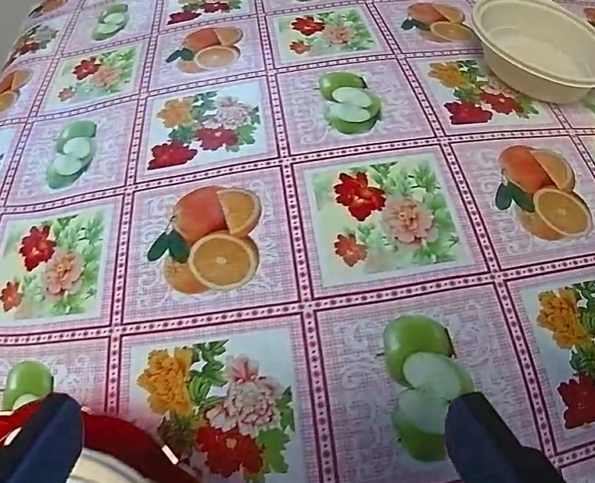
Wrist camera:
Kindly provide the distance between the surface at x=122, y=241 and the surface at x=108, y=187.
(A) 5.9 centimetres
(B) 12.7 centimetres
A
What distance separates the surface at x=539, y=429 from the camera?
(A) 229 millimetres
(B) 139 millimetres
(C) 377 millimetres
A
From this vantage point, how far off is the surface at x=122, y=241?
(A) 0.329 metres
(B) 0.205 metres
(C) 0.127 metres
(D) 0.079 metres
A
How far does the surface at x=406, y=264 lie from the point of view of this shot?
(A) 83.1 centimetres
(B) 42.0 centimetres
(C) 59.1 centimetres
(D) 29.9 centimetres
D
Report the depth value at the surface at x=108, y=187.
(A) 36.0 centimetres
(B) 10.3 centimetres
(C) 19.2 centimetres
A
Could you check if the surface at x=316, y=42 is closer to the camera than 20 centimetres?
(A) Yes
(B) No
B
